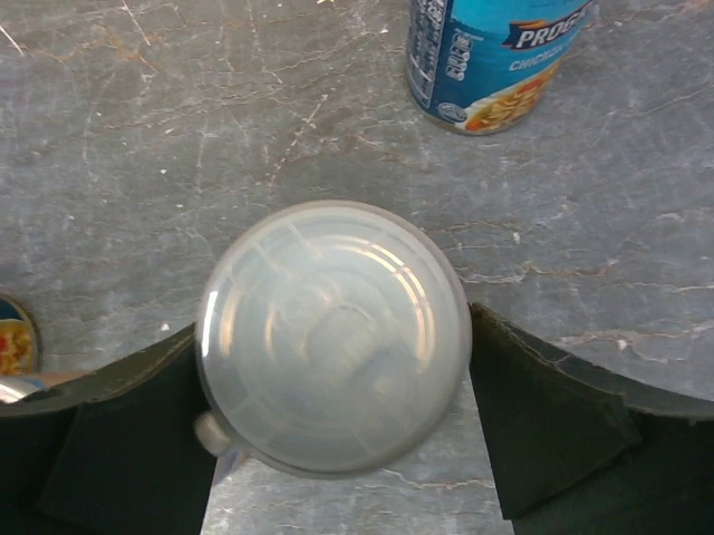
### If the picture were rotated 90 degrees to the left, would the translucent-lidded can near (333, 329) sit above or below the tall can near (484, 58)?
below

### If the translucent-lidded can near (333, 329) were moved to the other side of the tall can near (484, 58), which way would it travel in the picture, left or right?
right

